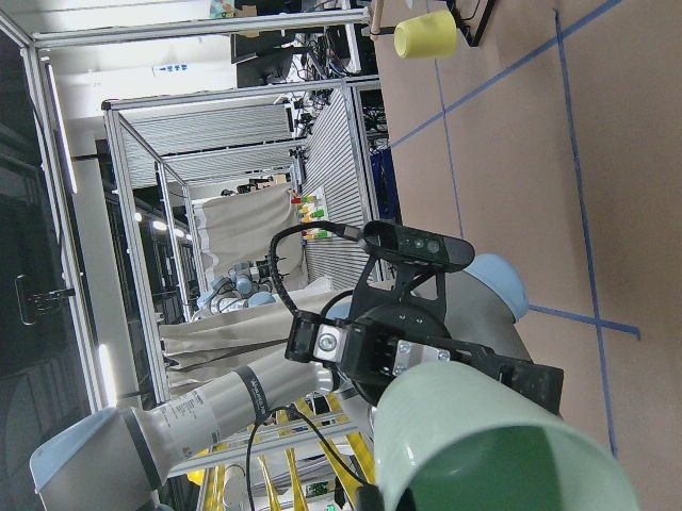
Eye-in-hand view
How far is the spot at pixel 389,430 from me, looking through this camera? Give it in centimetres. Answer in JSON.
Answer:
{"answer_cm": 18.3}
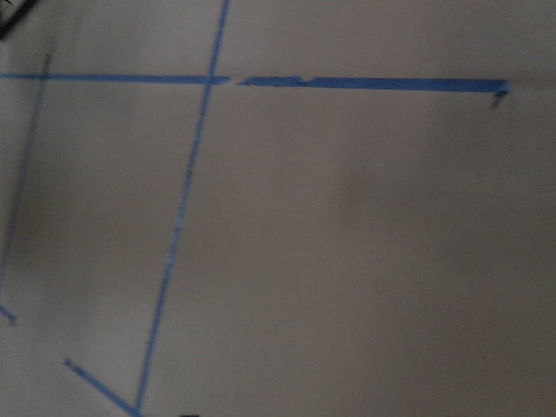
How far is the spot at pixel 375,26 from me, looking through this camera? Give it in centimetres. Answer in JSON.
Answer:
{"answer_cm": 36.1}
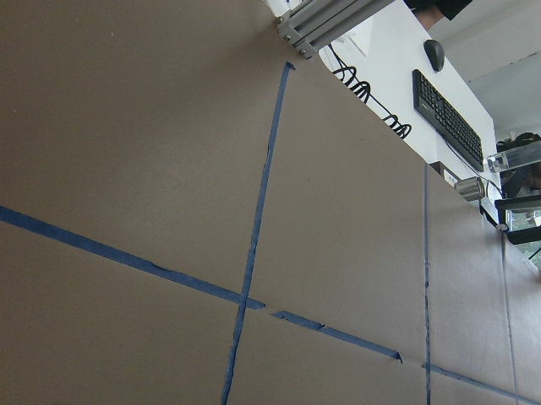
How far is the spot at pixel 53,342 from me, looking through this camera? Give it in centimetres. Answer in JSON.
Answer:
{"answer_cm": 28.7}
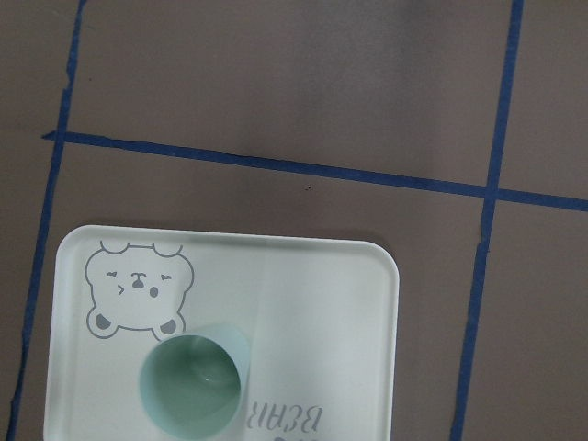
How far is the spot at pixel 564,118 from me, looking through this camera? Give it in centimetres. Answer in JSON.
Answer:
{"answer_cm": 37.2}
